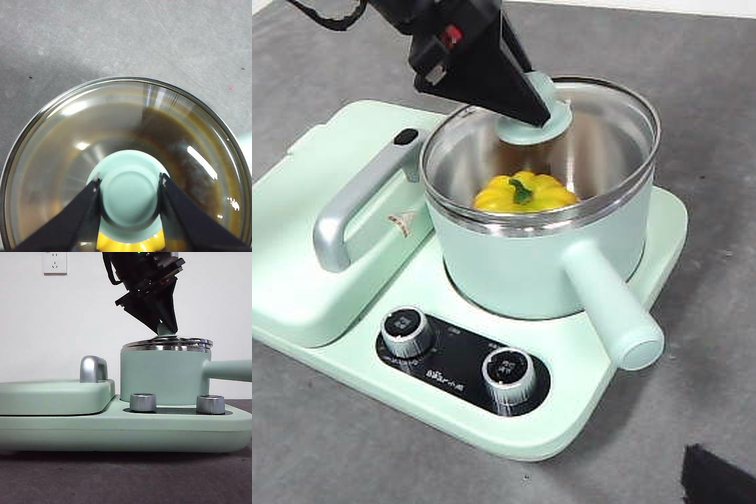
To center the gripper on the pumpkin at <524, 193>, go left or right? Pretty sure it's right.
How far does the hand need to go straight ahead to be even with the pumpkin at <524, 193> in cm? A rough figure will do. 29 cm ahead.
